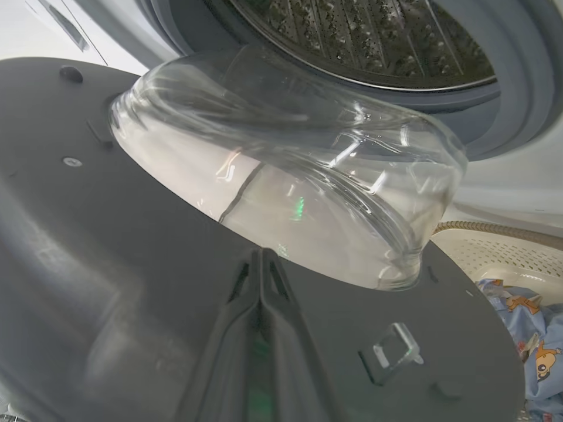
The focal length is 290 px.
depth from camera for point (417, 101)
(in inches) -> About 13.5 inches
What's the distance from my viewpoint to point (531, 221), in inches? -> About 14.7 inches
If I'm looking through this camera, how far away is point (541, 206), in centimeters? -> About 32.9 centimeters
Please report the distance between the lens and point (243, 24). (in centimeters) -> About 33.6 centimeters
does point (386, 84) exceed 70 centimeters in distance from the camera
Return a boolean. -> False
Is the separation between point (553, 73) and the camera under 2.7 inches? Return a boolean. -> False
